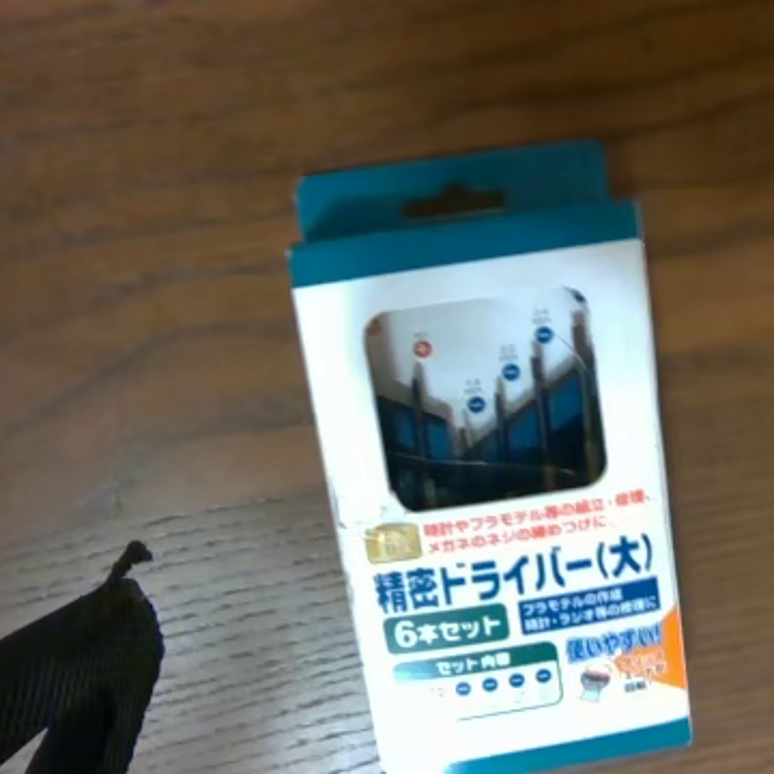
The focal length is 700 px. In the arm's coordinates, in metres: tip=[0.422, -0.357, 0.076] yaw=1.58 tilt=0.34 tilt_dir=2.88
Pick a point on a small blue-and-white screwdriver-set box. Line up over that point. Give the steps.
Small blue-and-white screwdriver-set box: at (469, 269)
Going straight down, the gripper lands at: (458, 515)
Offset right in the image: about 0.001 m
Offset up in the image: about 0.053 m
Image right, in the arm's axes = (cos(yaw), sin(yaw)) = (cos(1.58), sin(1.58)) = (-0.009, 1.000)
Image up, in the arm's axes = (-sin(yaw), cos(yaw)) = (-1.000, -0.009)
Move = offset right * image right + offset up * image up = 0.001 * (-0.009, 1.000) + 0.053 * (-1.000, -0.009) = (-0.053, 0.001) m
Target = tip + move = (0.422, -0.357) + (-0.053, 0.001) = (0.369, -0.356) m
Distance to move = sqrt((-0.053)^2 + 0.001^2) = 0.053 m
Lined up to begin with (within 0.02 m)? 0.053 >= 0.02, so no
